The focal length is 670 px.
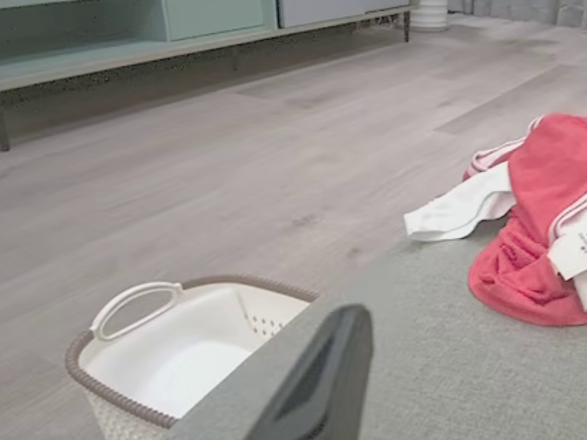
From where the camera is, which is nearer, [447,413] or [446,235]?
[447,413]

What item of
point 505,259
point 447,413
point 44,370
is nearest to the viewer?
point 447,413

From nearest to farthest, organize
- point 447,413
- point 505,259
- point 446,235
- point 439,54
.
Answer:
1. point 447,413
2. point 505,259
3. point 446,235
4. point 439,54

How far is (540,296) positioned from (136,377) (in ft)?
1.82

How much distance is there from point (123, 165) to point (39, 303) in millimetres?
625

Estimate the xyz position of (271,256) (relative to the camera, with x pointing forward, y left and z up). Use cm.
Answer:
(127.2, 3.5, -6.6)

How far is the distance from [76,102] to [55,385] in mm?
1461

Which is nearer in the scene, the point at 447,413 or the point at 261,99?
the point at 447,413

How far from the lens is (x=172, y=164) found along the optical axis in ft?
5.77

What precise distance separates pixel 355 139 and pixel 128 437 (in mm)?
1302

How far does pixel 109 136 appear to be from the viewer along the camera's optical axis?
1952mm

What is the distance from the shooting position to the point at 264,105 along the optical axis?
2212 mm

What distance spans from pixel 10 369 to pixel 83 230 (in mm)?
439

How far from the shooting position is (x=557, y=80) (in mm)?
2522

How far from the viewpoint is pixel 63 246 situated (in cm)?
137.1

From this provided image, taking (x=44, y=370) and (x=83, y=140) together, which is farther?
(x=83, y=140)

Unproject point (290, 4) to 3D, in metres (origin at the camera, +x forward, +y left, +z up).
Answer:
(2.507, -0.002, 0.754)

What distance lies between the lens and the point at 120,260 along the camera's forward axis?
1.30m

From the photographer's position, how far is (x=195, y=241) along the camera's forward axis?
4.423 ft

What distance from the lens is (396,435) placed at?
289 millimetres

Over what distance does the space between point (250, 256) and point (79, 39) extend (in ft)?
3.84

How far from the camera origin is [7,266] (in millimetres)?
1313

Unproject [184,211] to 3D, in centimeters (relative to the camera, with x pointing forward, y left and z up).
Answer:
(148.6, 20.7, 1.6)
